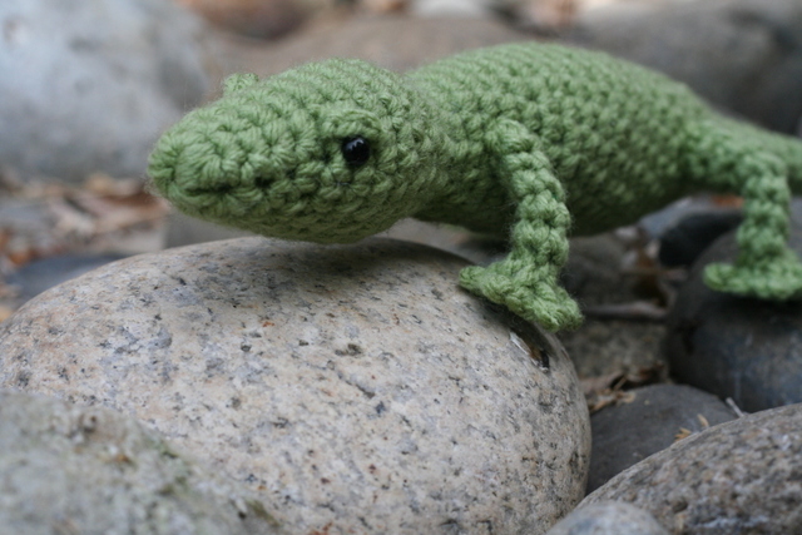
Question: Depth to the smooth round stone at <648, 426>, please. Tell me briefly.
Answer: Somewhere near 29.9 centimeters.

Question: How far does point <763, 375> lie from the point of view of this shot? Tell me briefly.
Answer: I'd say 30.9 centimeters.

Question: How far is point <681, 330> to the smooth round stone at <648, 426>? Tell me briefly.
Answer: 5.3 centimeters

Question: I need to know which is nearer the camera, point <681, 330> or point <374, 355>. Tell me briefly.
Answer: Point <374, 355>, I think.

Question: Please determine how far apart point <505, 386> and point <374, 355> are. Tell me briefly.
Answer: Around 3.2 centimeters, point to point.

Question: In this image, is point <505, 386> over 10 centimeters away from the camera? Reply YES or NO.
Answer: YES.

